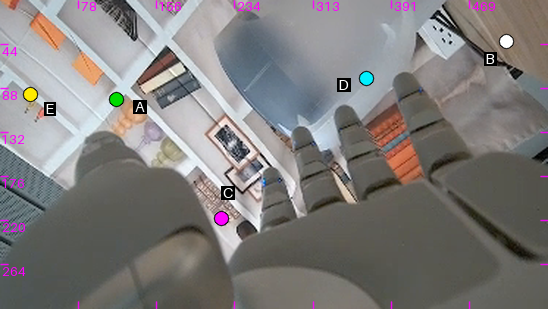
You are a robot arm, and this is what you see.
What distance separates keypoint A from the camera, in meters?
0.693
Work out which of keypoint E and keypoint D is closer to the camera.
keypoint D
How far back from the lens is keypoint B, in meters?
0.452
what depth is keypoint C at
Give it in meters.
0.830
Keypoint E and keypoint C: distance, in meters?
0.490
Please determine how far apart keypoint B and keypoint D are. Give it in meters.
0.304
